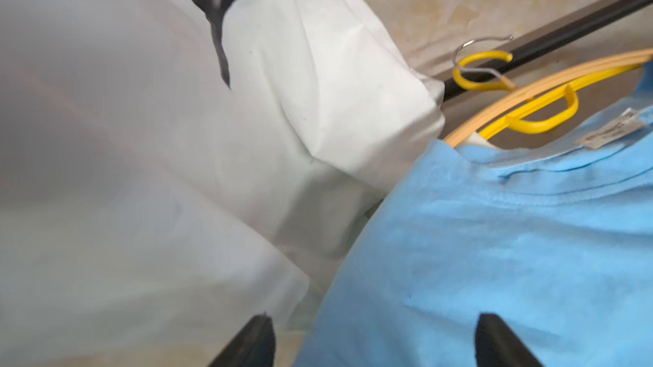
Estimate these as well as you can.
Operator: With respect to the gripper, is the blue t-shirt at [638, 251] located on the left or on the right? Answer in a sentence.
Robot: From the hand's current position, the blue t-shirt at [638, 251] is to the right.
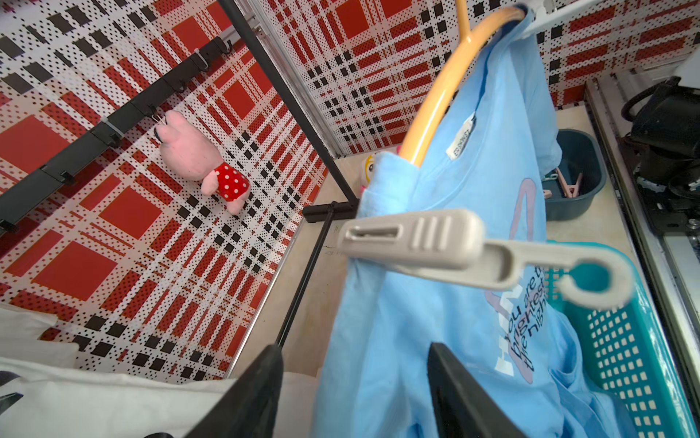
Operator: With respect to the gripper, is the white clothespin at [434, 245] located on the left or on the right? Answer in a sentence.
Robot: From the hand's current position, the white clothespin at [434, 245] is to the right.
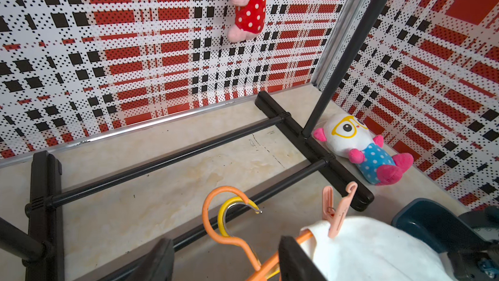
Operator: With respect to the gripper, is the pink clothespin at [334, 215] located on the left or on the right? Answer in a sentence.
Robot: From the hand's current position, the pink clothespin at [334, 215] is to the right.
